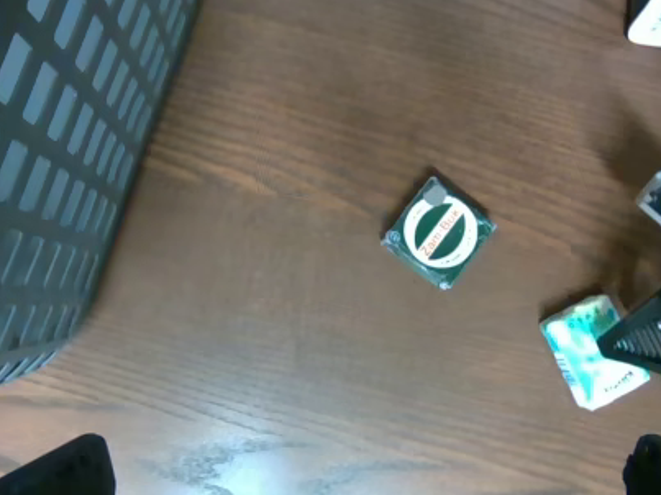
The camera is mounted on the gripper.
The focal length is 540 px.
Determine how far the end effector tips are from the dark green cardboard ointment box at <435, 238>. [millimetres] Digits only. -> 320
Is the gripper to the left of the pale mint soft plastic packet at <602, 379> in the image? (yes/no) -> Yes
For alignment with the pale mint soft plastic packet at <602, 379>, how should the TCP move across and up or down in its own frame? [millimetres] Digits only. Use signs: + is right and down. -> [180, 173]
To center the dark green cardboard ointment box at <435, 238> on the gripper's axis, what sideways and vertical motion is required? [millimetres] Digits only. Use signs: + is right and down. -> [54, 78]
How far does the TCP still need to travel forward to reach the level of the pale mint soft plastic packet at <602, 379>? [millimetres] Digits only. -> 257
